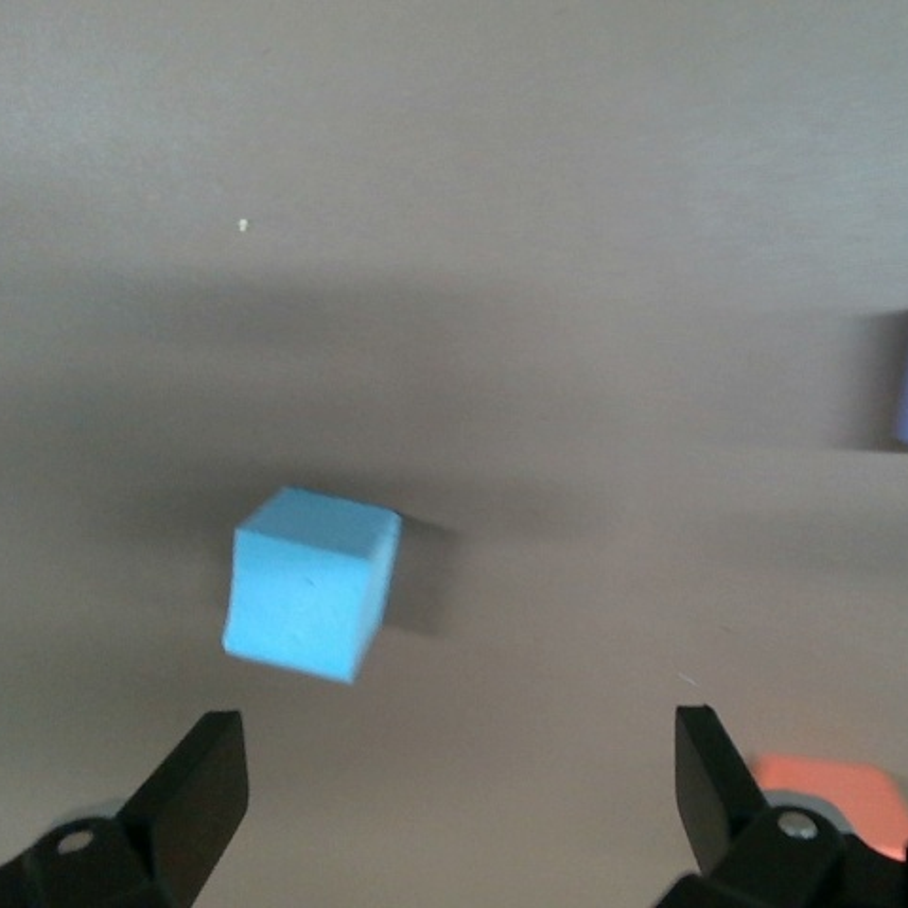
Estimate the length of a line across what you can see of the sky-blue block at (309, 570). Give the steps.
True size ≈ 8.2 cm
Edge pixels: (287, 668), (327, 497)
Size in pixels = √((327 - 287)² + (668 - 497)²) = 176 px
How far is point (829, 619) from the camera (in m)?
0.363
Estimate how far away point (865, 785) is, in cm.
37.9
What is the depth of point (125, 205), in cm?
33.2
